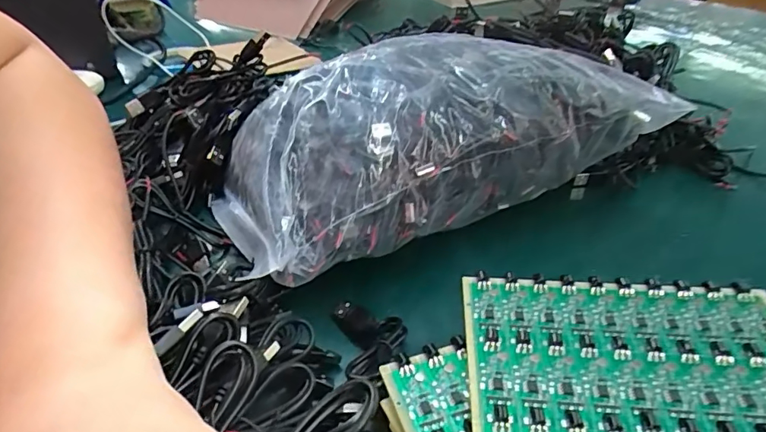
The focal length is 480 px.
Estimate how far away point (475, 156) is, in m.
0.31
